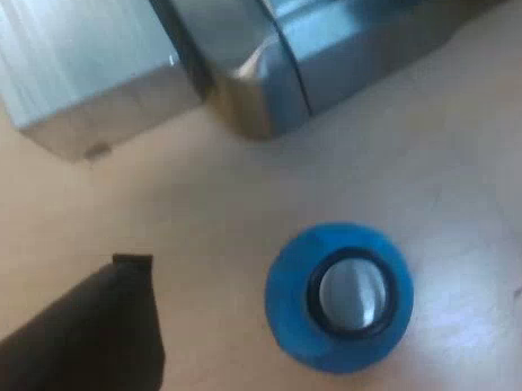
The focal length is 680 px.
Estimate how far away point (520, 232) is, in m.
0.252
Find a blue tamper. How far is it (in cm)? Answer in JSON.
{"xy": [341, 292], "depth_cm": 17.5}
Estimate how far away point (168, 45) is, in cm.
20.4
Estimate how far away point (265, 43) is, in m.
0.202
